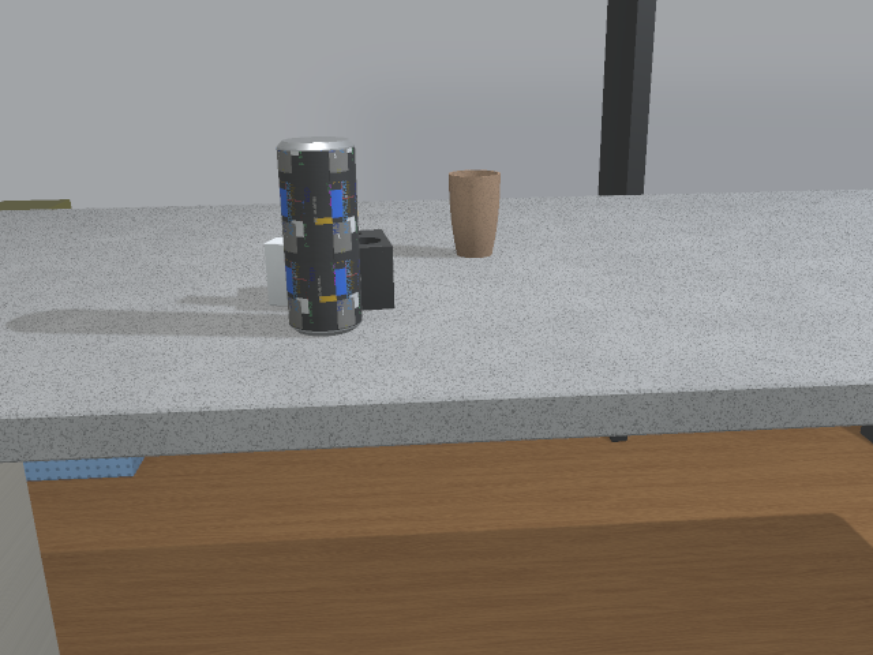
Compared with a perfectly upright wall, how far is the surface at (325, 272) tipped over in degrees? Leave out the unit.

0

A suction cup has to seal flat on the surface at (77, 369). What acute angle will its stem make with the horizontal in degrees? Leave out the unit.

90

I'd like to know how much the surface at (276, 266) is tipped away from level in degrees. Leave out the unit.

90

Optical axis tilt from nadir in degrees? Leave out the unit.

72

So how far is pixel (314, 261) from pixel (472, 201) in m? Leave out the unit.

0.255

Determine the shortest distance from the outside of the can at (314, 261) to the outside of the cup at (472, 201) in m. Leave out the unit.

0.203

